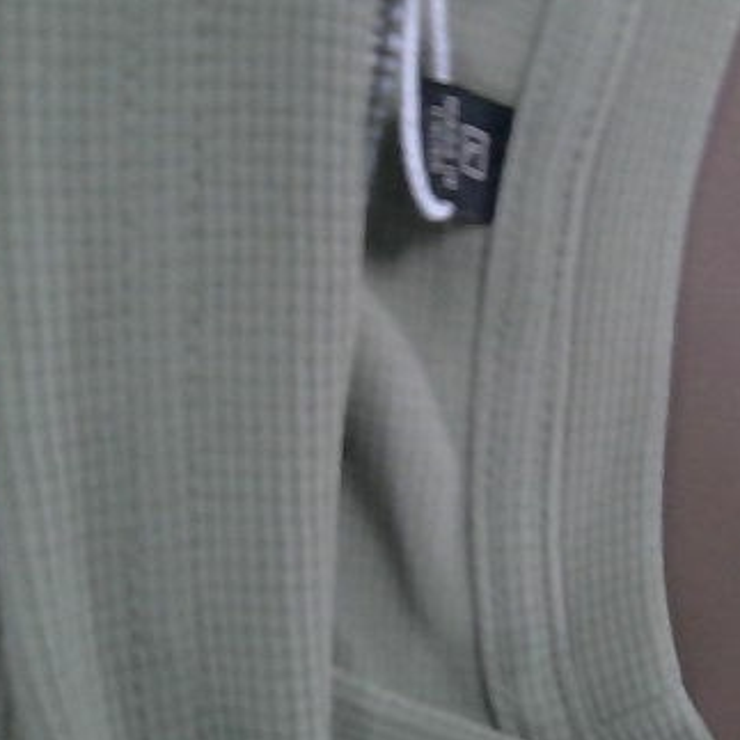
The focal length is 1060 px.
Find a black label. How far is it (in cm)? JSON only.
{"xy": [466, 124], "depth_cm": 13.8}
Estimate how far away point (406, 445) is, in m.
0.14
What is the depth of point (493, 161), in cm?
13.9
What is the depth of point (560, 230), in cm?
14.0
